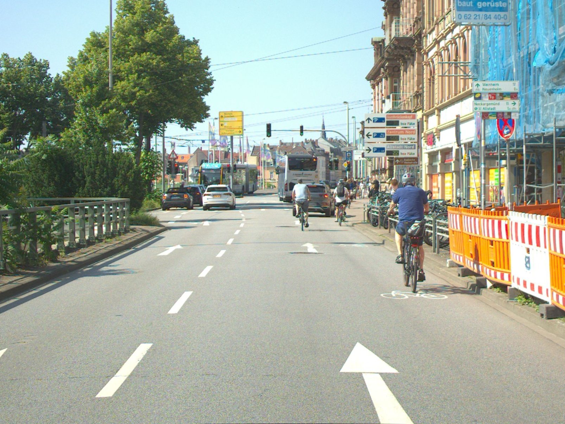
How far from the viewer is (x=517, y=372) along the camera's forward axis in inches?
412

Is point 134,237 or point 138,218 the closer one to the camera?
point 134,237

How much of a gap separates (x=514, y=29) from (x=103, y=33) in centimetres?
4504

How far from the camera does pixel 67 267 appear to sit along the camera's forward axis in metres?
23.1

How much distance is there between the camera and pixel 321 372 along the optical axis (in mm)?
10195

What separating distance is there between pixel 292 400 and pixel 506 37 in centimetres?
2614

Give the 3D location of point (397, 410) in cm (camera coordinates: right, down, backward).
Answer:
(81, 139, -854)

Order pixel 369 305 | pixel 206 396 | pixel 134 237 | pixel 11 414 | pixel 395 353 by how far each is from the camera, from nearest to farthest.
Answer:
1. pixel 11 414
2. pixel 206 396
3. pixel 395 353
4. pixel 369 305
5. pixel 134 237

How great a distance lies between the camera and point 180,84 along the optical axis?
7266cm

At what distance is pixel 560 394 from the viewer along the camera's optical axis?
9.28 metres

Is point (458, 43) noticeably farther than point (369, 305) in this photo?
Yes

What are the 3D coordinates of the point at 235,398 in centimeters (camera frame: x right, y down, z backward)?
(-35, 137, -899)

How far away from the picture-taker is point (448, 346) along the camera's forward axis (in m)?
12.1

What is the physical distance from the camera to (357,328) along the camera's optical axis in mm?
13433

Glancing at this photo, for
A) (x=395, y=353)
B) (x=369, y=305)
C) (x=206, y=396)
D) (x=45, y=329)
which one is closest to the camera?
(x=206, y=396)

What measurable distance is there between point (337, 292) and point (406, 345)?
233 inches

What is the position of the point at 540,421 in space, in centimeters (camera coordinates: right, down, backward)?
(175, 141, -820)

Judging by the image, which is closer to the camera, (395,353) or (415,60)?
(395,353)

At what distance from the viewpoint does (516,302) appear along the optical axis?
15.8 metres

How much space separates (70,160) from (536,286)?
108 ft

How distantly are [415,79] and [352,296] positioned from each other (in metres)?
59.3

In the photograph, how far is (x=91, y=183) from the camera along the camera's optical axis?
4491 cm

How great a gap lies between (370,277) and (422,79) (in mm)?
51773
